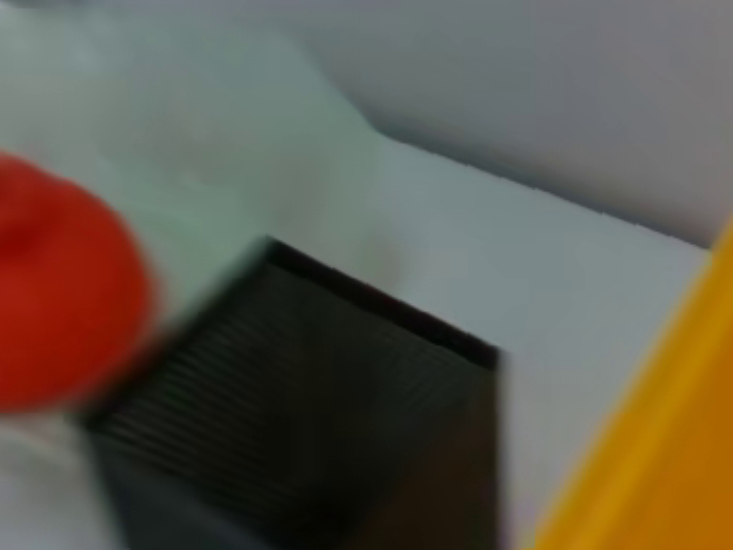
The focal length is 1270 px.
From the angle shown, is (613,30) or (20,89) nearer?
(613,30)

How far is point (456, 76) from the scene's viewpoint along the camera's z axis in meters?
0.492

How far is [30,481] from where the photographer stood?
1.370ft

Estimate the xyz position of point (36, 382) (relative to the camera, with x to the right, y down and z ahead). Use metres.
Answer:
(-0.107, 0.035, 0.420)

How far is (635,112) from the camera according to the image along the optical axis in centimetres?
45.6

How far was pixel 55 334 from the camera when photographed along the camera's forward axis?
16.29 inches

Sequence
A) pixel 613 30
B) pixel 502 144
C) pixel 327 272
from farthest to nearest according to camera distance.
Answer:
pixel 502 144 → pixel 613 30 → pixel 327 272

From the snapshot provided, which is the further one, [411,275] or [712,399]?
[411,275]

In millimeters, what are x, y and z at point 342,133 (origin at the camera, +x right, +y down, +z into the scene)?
(-9, -52, 469)

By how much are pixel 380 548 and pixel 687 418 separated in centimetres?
7.1

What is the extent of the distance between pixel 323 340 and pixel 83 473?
12.7 centimetres

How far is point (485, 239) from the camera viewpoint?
48.2 cm

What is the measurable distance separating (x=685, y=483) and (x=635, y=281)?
185mm

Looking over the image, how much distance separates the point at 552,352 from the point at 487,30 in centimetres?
12.2

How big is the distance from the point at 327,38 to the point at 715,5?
16.8cm

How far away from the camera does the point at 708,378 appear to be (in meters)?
0.264

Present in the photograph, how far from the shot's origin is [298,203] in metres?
0.481

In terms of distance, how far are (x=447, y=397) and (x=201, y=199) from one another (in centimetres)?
21.3

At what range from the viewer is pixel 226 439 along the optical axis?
0.338 metres

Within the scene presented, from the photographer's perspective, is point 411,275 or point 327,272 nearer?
point 327,272

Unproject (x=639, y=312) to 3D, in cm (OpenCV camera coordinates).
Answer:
(9.7, 1.4, 45.0)

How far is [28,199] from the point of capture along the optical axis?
40.7cm

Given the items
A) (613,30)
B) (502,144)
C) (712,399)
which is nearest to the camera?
(712,399)
